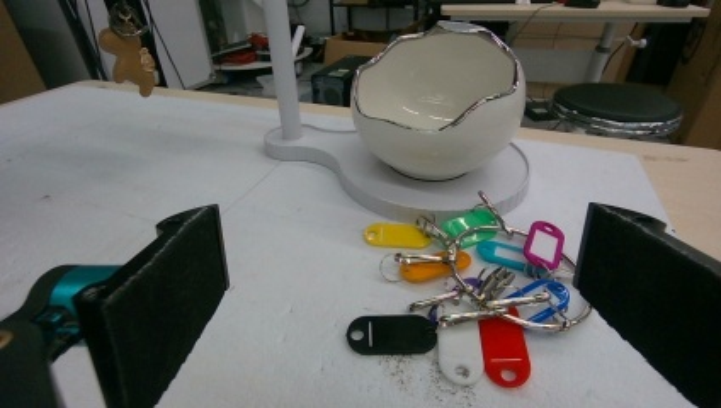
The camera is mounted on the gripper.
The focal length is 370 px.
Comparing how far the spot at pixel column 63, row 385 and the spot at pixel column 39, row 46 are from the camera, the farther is the spot at pixel column 39, row 46.
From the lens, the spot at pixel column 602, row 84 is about 1.12 meters away.
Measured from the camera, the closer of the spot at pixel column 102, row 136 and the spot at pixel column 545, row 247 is the spot at pixel column 545, row 247.
